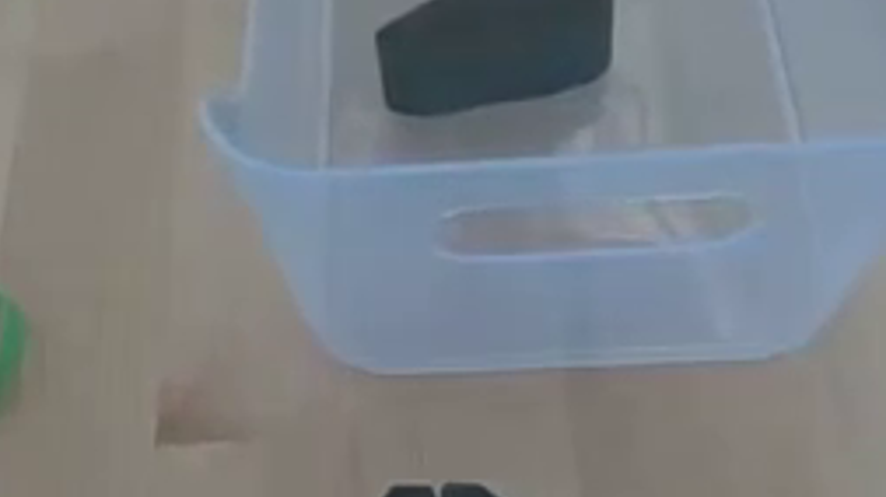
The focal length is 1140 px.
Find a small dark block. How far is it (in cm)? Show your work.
Pixel: (509, 36)
Edges: (381, 61), (611, 17)
Span in pixels = sqrt((611 - 381)**2 + (61 - 17)**2) = 234 px
Real span ~ 5.8 cm
Depth = focal length * real span / span in pixels = 1140 * 5.8 / 234 = 28.3 cm
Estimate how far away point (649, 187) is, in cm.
18.9
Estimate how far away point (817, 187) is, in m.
0.191
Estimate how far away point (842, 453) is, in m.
0.237
